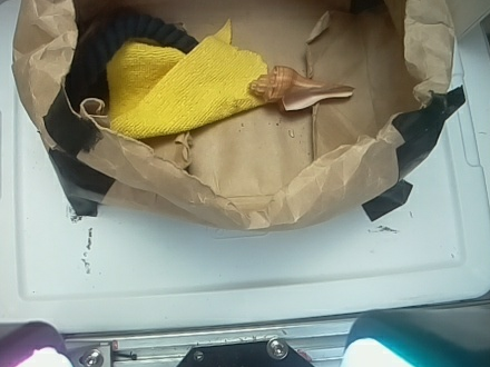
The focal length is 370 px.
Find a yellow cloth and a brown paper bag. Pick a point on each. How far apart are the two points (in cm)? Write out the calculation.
Yellow cloth: at (167, 91), depth ≈ 28.9 cm
Brown paper bag: at (256, 169), depth ≈ 29.4 cm
Difference in the image plane ≈ 9.4 cm
Depth difference = 29.4 − 28.9 = 0.5 cm
Distance = √(difference in the image plane² + depth difference²) = √(9.4² + 0.5²) = 9.4 cm
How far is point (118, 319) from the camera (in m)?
0.292
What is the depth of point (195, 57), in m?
0.285
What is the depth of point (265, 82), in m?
0.285
